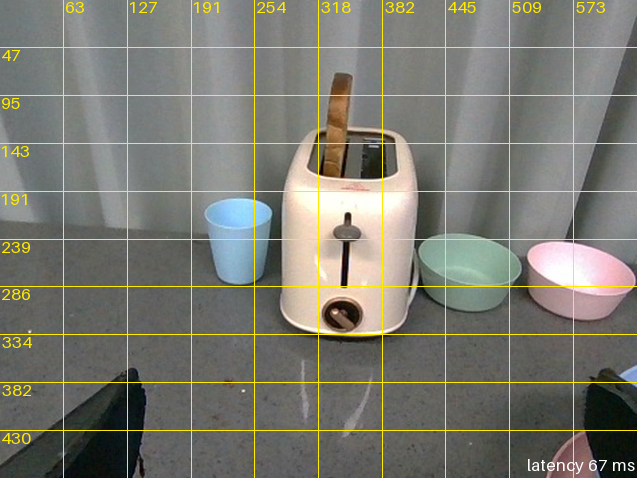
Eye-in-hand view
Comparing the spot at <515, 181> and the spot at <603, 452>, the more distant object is the spot at <515, 181>.
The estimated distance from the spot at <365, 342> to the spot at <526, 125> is thirteen inches.
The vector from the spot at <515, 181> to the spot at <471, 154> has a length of three inches.
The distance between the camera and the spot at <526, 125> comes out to twenty-six inches.
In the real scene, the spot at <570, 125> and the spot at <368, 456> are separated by seventeen inches, point to point.
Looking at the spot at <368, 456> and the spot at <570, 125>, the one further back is the spot at <570, 125>.
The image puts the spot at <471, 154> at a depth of twenty-six inches.
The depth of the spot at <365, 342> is twenty-two inches.
